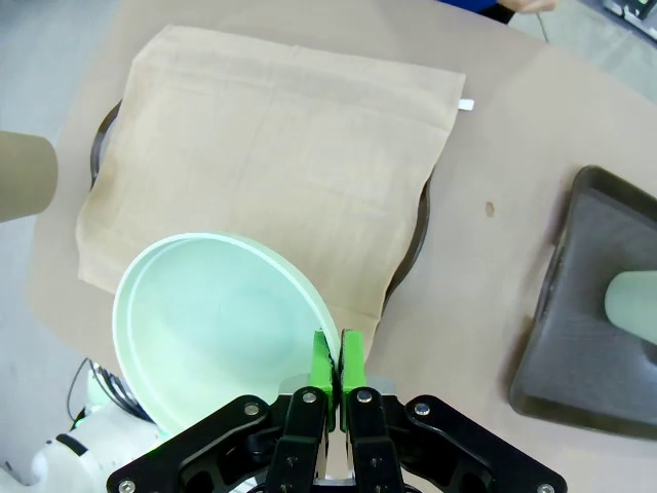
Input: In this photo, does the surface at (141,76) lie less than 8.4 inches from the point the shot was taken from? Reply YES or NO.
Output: NO
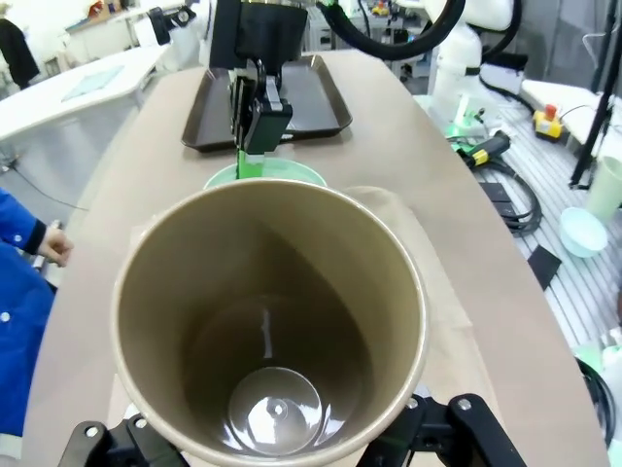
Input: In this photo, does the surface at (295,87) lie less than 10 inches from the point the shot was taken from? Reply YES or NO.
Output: NO
